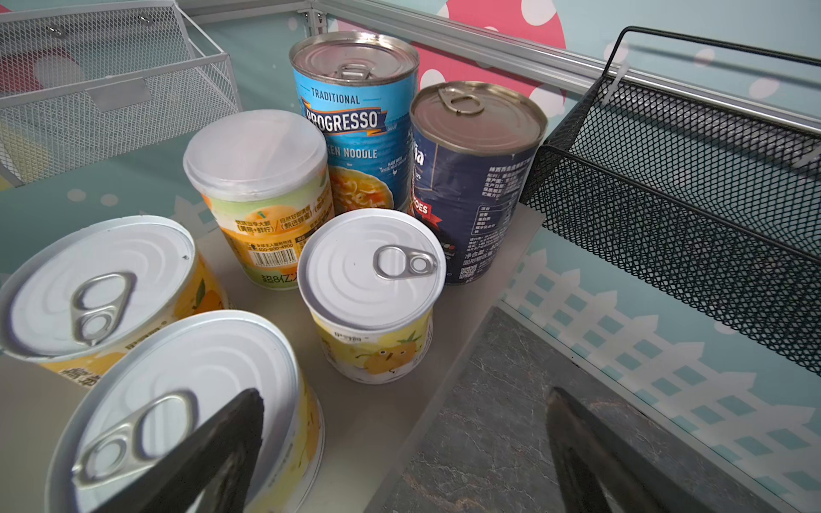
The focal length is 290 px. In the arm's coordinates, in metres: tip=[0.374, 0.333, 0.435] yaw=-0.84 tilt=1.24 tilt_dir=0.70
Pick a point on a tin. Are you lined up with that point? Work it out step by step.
Tin: at (372, 264)
Spot straight below the gripper: (389, 457)
Offset right in the picture ≈ -0.013 m
Offset up in the picture ≈ 0.068 m
Picture right, in the arm's axes = (cos(yaw), sin(yaw)) = (cos(-0.84), sin(-0.84)) = (0.667, -0.745)
Picture up, in the arm's axes = (-sin(yaw), cos(yaw)) = (0.745, 0.667)
Move = offset right · picture right + offset up · picture up = -0.013 · (0.667, -0.745) + 0.068 · (0.745, 0.667) = (0.042, 0.055) m
Target = tip + move = (0.374, 0.333) + (0.042, 0.055) = (0.416, 0.388) m
Length of the move = √(0.042² + 0.055²) = 0.069 m
Lined up (within 0.02 m)? 0.069 ≥ 0.02, so no
